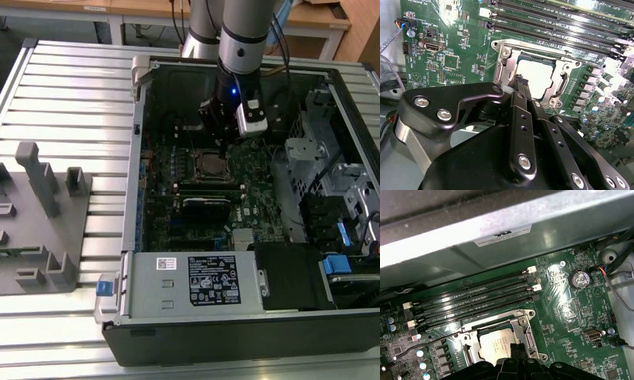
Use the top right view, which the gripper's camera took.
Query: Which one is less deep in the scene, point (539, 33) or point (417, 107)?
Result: Point (417, 107)
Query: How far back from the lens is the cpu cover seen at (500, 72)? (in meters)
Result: 0.174 m
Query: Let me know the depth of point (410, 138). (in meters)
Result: 0.072 m
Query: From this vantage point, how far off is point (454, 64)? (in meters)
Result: 0.178 m
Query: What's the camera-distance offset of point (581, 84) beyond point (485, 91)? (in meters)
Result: 0.083 m
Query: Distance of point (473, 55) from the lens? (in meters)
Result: 0.172 m
